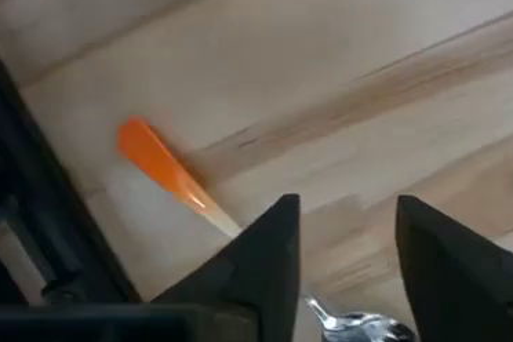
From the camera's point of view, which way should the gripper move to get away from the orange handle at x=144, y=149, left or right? right
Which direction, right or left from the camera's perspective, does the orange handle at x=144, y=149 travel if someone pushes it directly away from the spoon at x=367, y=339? left
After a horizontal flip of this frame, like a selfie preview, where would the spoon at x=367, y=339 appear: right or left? left
